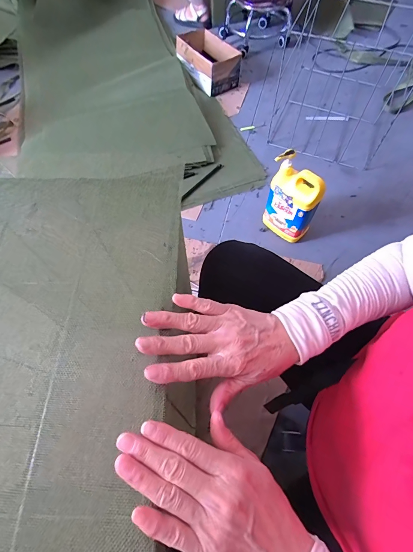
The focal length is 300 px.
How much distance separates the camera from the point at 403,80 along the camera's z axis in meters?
1.399

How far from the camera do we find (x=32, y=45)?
1.446 metres

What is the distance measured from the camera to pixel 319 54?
1.454 metres

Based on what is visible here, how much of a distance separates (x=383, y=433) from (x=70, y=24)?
6.757 ft

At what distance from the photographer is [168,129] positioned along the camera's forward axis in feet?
3.751

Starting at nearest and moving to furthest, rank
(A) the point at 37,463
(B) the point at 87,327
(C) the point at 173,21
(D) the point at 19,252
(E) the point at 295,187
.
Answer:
(A) the point at 37,463 → (B) the point at 87,327 → (D) the point at 19,252 → (E) the point at 295,187 → (C) the point at 173,21

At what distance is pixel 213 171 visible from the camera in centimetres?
114.6

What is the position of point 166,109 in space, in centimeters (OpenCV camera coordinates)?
(-15.1, -63.4, 115.0)

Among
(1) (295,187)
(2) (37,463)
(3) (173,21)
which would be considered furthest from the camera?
(3) (173,21)

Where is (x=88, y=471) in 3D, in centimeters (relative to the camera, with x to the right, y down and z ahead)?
(-9.3, 15.4, 23.8)

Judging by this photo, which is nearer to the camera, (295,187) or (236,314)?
(236,314)

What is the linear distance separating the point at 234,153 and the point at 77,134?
61.9 centimetres

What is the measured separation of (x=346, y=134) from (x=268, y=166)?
14.81 inches

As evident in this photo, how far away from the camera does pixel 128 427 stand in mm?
250

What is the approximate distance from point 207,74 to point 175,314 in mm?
1337

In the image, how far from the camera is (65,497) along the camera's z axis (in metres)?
0.230

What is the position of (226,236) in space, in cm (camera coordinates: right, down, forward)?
(6.8, -13.3, 101.7)

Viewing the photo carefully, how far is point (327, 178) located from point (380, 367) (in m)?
0.985

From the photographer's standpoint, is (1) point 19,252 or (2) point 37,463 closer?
(2) point 37,463

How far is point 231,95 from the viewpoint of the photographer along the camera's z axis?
1363mm

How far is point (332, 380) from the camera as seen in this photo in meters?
0.449

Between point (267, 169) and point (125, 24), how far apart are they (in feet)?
3.974

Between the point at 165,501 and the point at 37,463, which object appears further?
the point at 37,463
